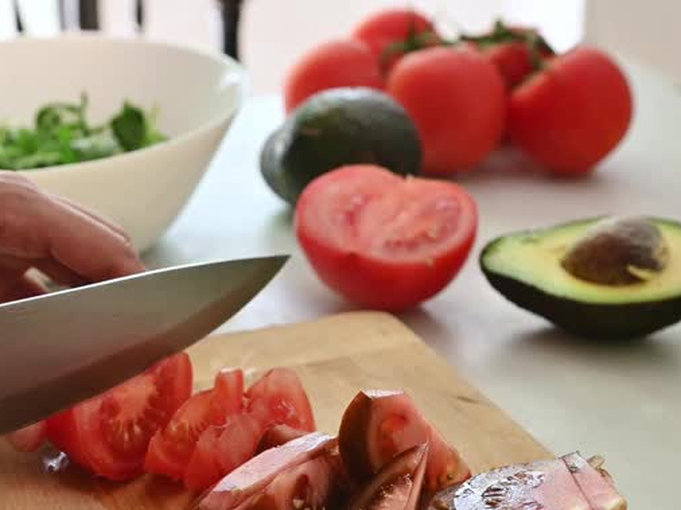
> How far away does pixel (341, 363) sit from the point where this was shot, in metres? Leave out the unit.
0.816
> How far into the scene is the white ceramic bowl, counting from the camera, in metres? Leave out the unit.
1.010
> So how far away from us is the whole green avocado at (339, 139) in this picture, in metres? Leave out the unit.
0.942
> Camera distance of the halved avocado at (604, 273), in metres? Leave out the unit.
0.854
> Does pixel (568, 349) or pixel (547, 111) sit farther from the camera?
pixel (547, 111)
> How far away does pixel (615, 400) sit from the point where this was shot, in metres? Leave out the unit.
0.821
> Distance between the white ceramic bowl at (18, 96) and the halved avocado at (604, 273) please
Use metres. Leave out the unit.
0.338
